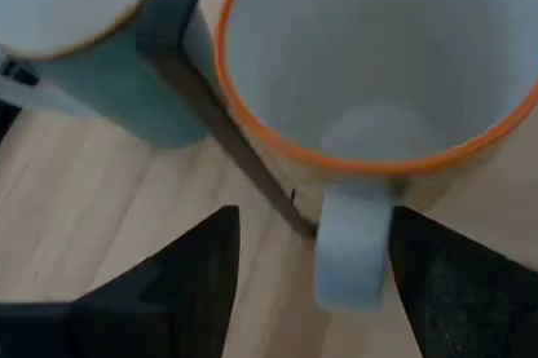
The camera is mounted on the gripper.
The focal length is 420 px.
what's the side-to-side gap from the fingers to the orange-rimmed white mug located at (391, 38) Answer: Right: 2.3 cm
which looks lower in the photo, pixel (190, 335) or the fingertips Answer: Pixel (190, 335)
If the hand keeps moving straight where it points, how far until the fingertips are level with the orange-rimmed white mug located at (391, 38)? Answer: Roughly 3.8 cm
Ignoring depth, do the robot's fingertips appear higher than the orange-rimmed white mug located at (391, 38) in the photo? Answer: No
